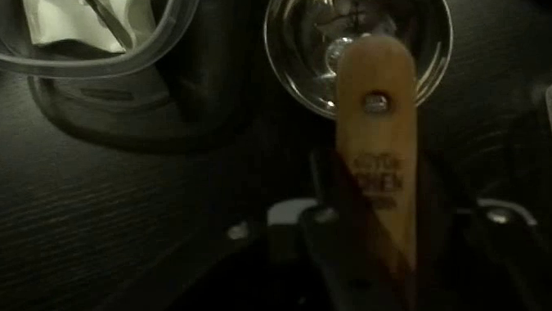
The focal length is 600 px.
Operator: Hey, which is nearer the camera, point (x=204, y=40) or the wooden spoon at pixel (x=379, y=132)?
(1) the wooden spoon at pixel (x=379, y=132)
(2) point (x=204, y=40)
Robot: 1
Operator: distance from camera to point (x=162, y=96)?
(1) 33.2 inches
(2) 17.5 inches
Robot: 2
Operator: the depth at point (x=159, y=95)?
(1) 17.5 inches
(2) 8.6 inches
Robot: 1
